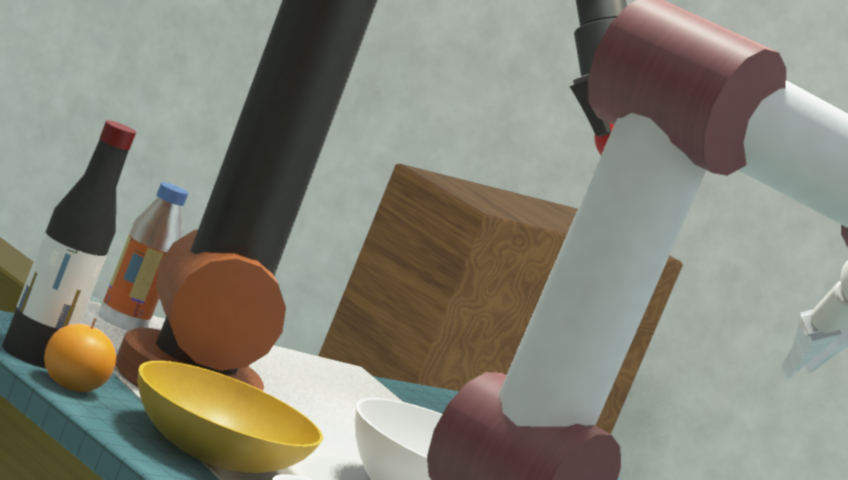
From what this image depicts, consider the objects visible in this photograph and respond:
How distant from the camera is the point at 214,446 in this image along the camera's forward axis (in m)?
2.43

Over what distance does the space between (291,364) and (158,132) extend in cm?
309.6

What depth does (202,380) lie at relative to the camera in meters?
2.58

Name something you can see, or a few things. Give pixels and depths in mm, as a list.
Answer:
- bottle [143, 261]: 2799 mm

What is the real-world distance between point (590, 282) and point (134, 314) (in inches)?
31.87

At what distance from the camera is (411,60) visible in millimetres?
5811

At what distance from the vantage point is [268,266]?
262.9 cm

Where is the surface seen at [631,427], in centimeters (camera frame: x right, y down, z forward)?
(42.3, 38.2, 570.5)

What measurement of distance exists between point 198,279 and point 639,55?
0.64 metres

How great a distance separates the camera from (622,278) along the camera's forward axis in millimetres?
2115

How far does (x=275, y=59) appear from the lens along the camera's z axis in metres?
2.59

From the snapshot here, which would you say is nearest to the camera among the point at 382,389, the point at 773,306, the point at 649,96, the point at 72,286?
the point at 649,96

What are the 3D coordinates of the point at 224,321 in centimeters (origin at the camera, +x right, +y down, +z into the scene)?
(-18.6, 7.6, 260.6)

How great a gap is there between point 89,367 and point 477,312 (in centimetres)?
215.9

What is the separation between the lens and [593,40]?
2.69m

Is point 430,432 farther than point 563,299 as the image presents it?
Yes

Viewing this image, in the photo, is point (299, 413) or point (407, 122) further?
point (407, 122)

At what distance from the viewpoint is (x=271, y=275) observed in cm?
261.8
